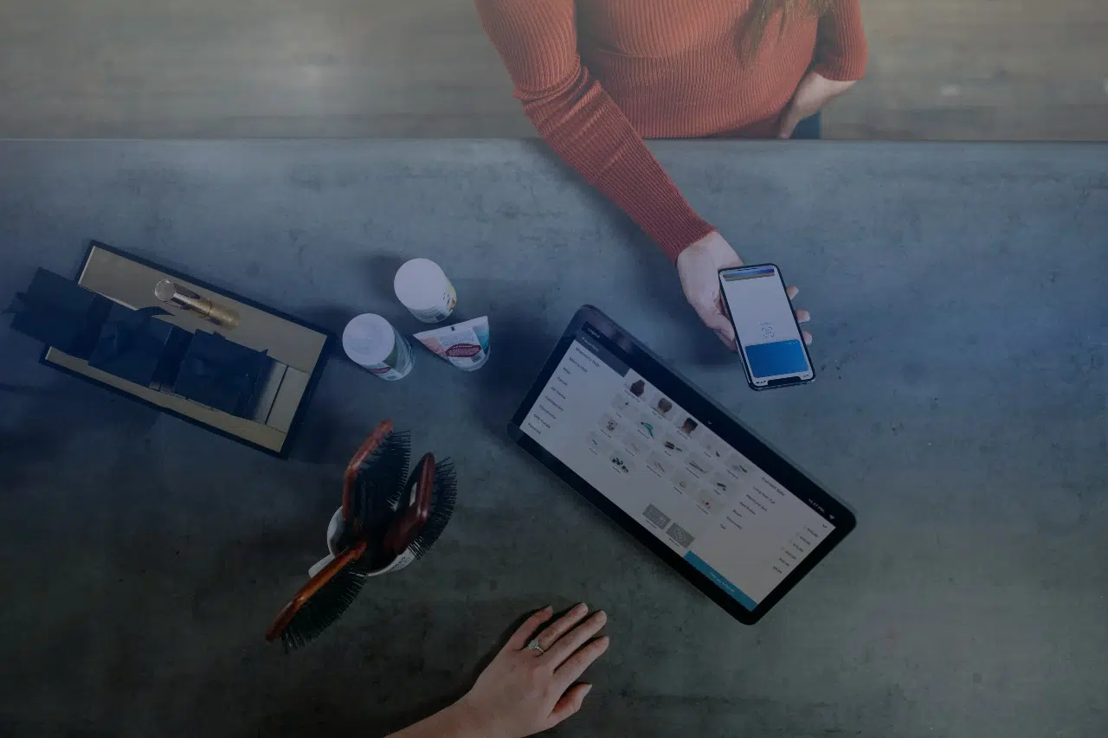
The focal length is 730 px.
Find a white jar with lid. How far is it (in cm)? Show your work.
Position in the image: (378, 347)
Edge pixels: (348, 323), (408, 371)
Size in pixels = sqrt((408 - 348)**2 + (371 - 323)**2) = 77 px
Physical size ~ 8.5 cm
Depth = focal length * physical size / size in pixels = 730 * 8.5 / 77 = 80.6 cm
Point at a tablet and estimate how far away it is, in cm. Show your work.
Position in the image: (675, 469)
Edge pixels: (545, 366), (808, 572)
Size in pixels = sqrt((808 - 545)**2 + (572 - 366)**2) = 334 px
Physical size ~ 36.3 cm
Depth = focal length * physical size / size in pixels = 730 * 36.3 / 334 = 79.3 cm
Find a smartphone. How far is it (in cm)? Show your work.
Position in the image: (764, 327)
Edge pixels: (741, 266), (788, 385)
Size in pixels = sqrt((788 - 741)**2 + (385 - 266)**2) = 128 px
Physical size ~ 14.4 cm
Depth = focal length * physical size / size in pixels = 730 * 14.4 / 128 = 82.1 cm
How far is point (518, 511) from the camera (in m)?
0.89
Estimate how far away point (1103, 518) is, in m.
0.86
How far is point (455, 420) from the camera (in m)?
0.90
